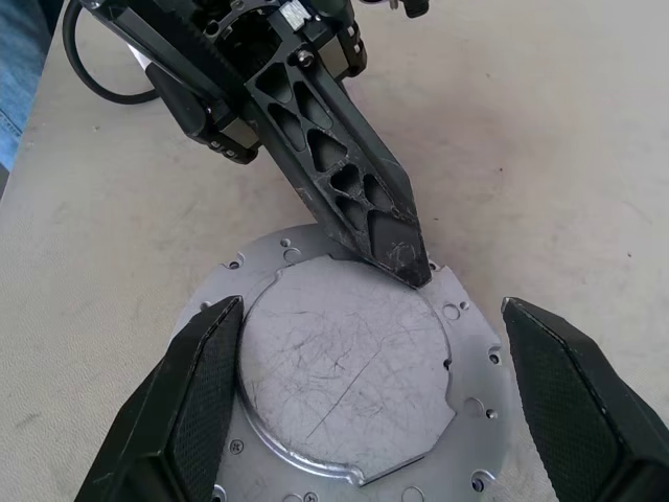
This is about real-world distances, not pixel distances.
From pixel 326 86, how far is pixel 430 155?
0.327 ft

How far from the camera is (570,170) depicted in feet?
0.62

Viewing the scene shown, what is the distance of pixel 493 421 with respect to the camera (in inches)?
3.61

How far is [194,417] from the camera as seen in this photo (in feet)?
0.23

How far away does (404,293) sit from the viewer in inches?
4.26

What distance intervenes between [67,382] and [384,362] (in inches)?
4.29

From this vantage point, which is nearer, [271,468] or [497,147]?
[271,468]

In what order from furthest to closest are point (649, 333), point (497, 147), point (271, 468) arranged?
point (497, 147), point (649, 333), point (271, 468)

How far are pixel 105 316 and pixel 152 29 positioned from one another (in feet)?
0.34

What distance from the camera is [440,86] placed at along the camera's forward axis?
22.6cm

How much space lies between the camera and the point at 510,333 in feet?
0.33

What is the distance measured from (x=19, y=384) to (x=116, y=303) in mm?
39

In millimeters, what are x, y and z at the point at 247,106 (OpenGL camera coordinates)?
(-22, 39, -110)

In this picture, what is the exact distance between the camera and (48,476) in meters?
0.12

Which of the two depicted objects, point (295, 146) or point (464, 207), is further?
point (464, 207)

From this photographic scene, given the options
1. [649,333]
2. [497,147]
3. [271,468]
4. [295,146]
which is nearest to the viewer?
[271,468]

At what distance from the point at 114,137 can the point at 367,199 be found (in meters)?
0.16

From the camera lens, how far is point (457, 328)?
0.10 m

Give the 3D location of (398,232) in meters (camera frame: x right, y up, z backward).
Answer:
(0.018, 0.005, -0.111)

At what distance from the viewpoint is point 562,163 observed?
192 millimetres

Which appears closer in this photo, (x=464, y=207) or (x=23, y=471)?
(x=23, y=471)

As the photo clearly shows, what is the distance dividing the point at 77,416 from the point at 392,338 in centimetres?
10.4

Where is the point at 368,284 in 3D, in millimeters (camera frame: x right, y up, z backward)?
(10, -9, -109)
